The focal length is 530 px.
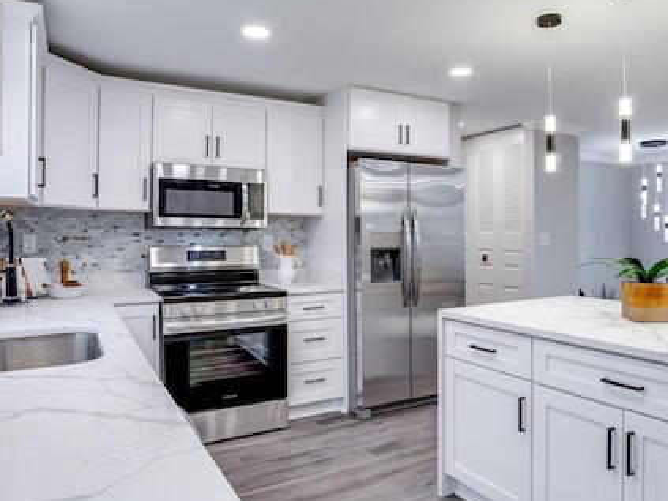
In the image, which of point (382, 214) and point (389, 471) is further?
point (382, 214)

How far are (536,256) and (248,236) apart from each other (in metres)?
2.60

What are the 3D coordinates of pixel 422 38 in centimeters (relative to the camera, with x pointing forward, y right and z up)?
(291, 49, 117)

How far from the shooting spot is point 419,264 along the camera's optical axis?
392 cm

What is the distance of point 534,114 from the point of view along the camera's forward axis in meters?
4.59

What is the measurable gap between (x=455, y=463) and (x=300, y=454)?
1072mm

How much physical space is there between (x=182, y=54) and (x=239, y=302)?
1.54 m

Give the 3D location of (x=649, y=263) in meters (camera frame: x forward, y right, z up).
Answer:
(7.28, 4.58, -0.18)

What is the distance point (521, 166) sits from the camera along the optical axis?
4.92 meters

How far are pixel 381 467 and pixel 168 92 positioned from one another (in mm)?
2719

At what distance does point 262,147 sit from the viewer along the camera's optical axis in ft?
13.0

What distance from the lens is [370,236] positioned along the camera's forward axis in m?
3.76

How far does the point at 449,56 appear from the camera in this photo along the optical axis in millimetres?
3173

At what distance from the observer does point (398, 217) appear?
3847 mm

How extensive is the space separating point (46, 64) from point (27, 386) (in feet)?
7.51

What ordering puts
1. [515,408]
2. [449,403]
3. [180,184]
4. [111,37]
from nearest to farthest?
[515,408] < [449,403] < [111,37] < [180,184]

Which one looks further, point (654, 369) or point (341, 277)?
point (341, 277)

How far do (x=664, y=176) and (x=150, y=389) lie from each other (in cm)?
771

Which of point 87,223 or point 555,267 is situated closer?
point 87,223

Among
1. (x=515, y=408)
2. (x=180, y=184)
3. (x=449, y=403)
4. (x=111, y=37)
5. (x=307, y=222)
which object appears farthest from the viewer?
(x=307, y=222)

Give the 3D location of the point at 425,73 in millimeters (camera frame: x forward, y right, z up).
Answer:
(3519, 617, 1181)

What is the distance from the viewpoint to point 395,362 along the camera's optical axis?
389 centimetres

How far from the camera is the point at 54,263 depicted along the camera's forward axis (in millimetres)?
3682
